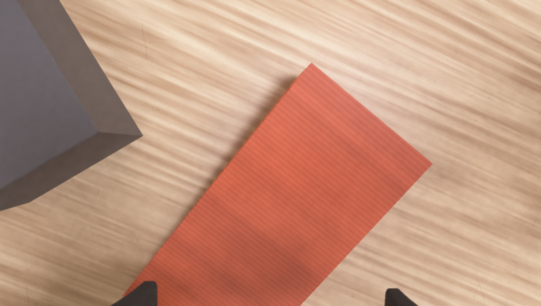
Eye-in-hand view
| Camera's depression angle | 84 degrees |
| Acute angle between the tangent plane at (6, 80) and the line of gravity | 90 degrees |
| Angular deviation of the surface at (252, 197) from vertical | 77 degrees |
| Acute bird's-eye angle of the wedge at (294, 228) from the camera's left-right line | 51 degrees |
